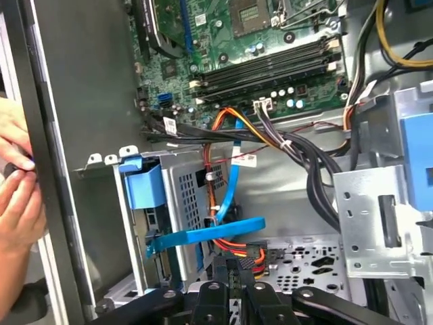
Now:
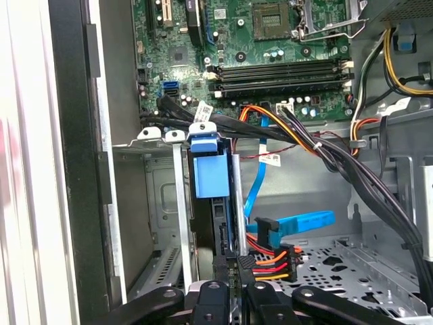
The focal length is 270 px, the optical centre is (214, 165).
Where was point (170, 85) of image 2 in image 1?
[163, 97]
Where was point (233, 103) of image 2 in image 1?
[217, 106]
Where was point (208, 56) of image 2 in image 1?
[194, 63]
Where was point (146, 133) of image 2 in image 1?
[92, 158]
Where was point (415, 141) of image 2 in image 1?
[375, 134]
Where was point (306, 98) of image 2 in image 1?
[289, 89]
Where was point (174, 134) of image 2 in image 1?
[110, 158]
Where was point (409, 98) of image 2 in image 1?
[375, 81]
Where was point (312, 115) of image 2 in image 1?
[299, 106]
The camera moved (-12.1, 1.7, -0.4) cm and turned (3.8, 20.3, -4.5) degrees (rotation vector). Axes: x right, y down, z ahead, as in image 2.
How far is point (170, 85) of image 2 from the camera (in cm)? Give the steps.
In image 1: (163, 97)
Lens distortion: small
With the camera's turn undone = (163, 97) rotated by (-3.8, -20.3, 4.5) degrees = (60, 99)
Disparity in x = 60 - 170 = -110 px
Pixels from centre = 60 - 214 = -154 px
Depth = (focal length * move right - pixels from centre * move ahead) / disparity = (270 * (-12.1) - (-154) * (-0.4)) / (-110) = (-3267 - 61.6) / (-110) = -3328.6 / (-110) = 30.3 cm
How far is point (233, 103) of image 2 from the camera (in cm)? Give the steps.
In image 1: (217, 106)
Lens distortion: small
With the camera's turn undone = (217, 106) rotated by (-3.8, -20.3, 4.5) degrees = (122, 118)
Disparity in x = 122 - 233 = -111 px
Pixels from centre = 122 - 214 = -92 px
Depth = (focal length * move right - pixels from centre * move ahead) / disparity = (270 * (-12.1) - (-92) * (-0.4)) / (-111) = (-3267 - 36.8) / (-111) = -3303.8 / (-111) = 29.8 cm
